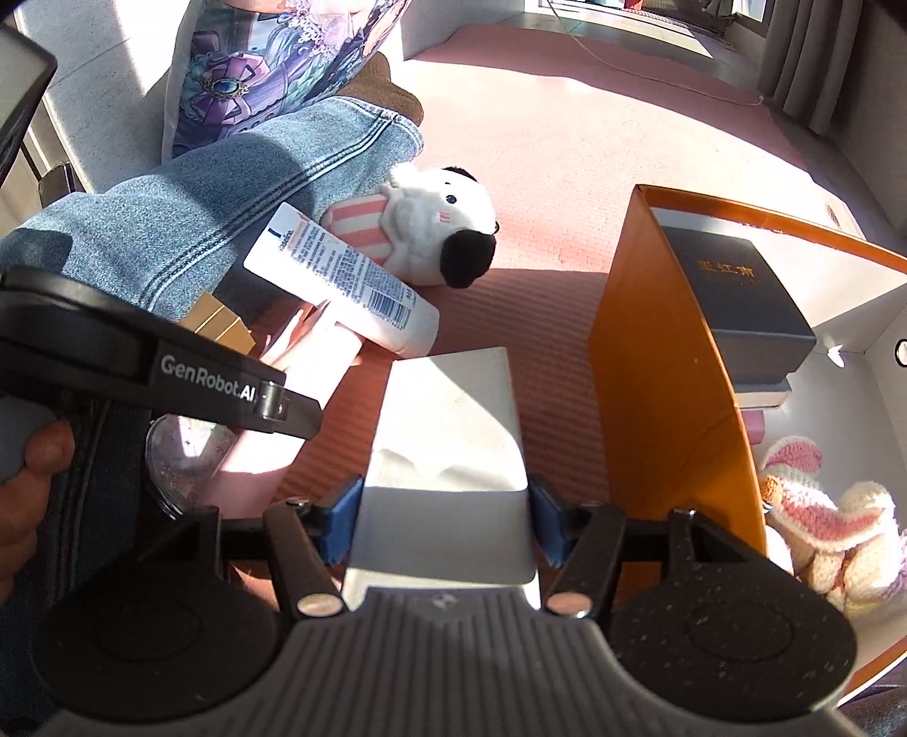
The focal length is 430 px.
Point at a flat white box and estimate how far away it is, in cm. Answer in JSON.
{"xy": [447, 409], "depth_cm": 15.0}
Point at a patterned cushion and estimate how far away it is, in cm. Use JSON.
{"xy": [272, 62], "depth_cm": 22.6}
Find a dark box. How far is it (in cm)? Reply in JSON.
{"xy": [731, 295], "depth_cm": 14.7}
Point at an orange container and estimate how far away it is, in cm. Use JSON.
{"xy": [663, 386], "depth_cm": 15.2}
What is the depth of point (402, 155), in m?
0.351
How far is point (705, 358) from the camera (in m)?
0.118
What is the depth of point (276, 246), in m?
0.187
